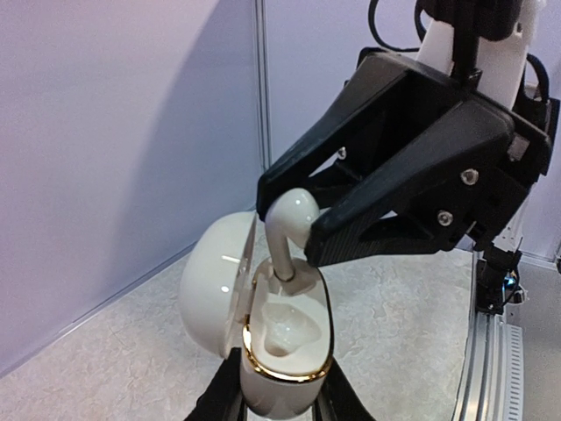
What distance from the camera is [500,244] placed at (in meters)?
0.496

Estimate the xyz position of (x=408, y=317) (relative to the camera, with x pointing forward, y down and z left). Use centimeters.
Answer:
(53.9, 22.4, -26.5)

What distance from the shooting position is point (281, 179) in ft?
0.296

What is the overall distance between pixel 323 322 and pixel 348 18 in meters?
0.879

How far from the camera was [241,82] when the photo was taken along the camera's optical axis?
878 millimetres

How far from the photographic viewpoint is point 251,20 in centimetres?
84.1

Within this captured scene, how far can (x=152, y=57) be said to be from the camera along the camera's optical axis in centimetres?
59.5

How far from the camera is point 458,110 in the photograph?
0.285 ft

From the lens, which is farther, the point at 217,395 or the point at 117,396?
the point at 117,396

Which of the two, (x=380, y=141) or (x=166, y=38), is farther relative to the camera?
(x=166, y=38)

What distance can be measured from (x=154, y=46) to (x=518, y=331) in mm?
1021

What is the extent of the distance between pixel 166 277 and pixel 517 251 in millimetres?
810

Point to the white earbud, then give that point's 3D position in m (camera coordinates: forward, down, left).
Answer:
(291, 220), at (0.084, 0.004, -0.004)

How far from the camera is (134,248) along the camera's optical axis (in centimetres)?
66.8

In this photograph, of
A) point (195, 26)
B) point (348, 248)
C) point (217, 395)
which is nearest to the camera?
point (217, 395)

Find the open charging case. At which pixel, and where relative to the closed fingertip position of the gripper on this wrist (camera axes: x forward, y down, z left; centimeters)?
(264, 386), offset (-3.2, -1.1, 0.3)

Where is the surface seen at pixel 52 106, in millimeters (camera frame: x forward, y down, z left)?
(431, -188, 426)

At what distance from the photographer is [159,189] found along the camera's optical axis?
2.314 ft

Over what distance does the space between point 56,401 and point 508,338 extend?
0.861 m
